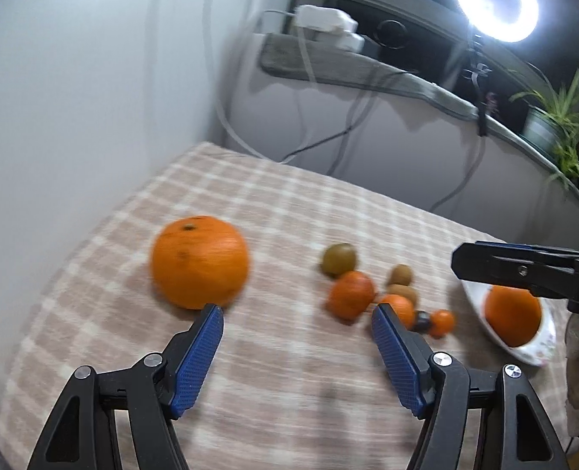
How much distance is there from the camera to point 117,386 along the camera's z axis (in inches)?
2.39

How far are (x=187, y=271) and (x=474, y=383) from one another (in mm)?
154

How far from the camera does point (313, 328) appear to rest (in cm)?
18.7

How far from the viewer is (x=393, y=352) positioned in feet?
0.28

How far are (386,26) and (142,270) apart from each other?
175.5cm

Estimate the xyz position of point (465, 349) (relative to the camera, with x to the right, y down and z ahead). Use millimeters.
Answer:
(165, 108, 191)

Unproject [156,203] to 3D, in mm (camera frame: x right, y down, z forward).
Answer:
(-143, -34, 255)

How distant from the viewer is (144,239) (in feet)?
0.70

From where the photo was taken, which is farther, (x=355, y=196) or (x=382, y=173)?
(x=382, y=173)

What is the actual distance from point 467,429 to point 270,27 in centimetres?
72.6

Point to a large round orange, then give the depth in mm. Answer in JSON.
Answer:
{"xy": [198, 262], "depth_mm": 152}

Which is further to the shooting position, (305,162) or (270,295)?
(305,162)

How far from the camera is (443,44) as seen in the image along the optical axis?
89.1 cm

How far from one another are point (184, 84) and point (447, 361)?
0.38 meters

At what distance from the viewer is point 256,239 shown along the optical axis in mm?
249

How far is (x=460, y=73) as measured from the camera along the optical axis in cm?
40.7

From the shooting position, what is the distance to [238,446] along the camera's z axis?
0.11 m

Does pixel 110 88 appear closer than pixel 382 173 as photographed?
Yes
